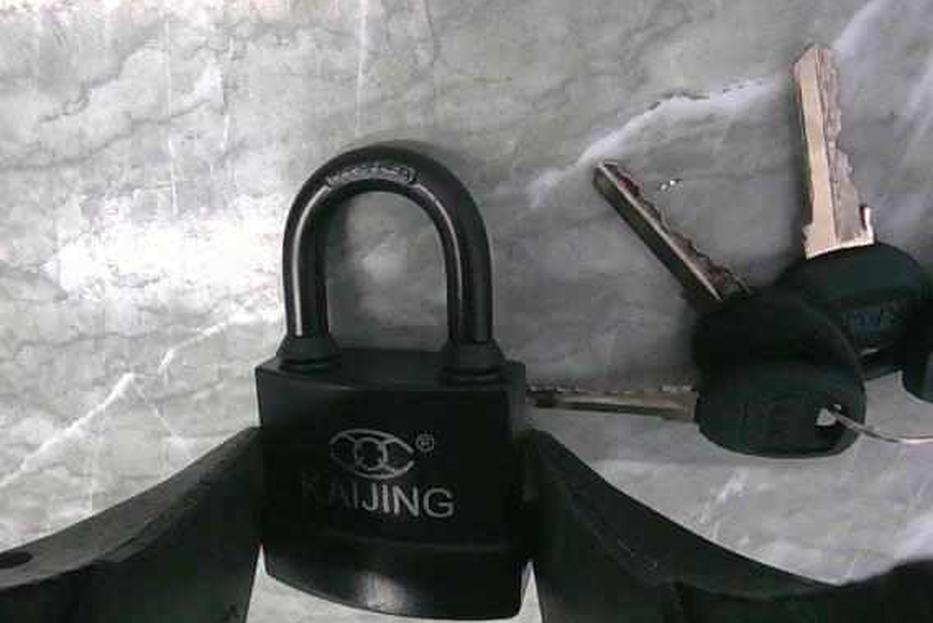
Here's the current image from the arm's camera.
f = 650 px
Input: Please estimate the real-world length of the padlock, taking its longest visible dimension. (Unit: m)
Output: 0.091 m.
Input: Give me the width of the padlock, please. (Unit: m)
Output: 0.053 m.
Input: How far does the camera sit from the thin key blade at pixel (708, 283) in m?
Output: 0.122 m.
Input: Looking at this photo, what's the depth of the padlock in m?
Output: 0.126 m.
